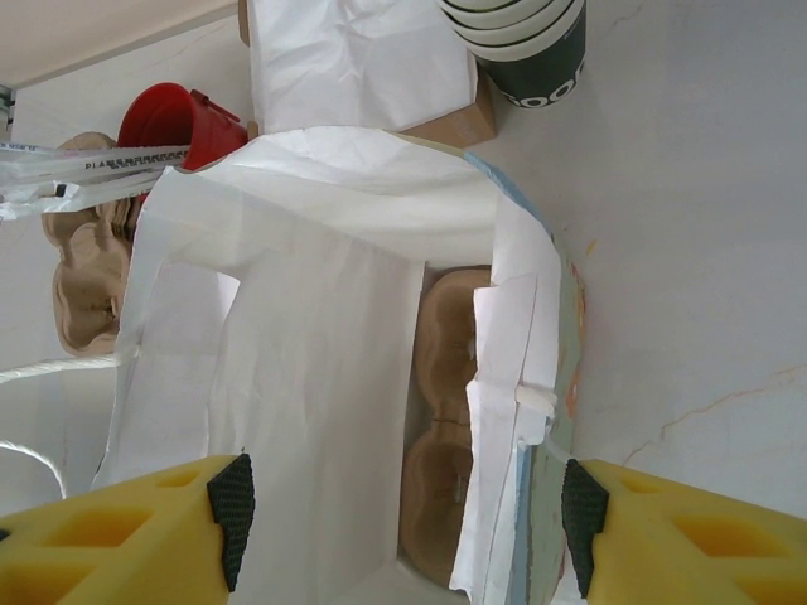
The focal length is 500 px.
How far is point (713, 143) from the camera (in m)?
0.334
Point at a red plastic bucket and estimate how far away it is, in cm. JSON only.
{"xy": [169, 114], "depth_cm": 44.0}
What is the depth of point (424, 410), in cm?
37.9
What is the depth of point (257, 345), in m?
0.233
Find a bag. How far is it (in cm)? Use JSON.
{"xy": [281, 259], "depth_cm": 23.9}
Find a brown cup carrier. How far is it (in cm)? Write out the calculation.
Location: (438, 463)
Endpoints: (426, 577), (456, 271)
Span in the image = sqrt((456 - 426)^2 + (577 - 271)^2) = 307 px
Real span ≈ 21.7 cm
Depth = focal length * real span / span in the image = 500 * 21.7 / 307 = 35.3 cm
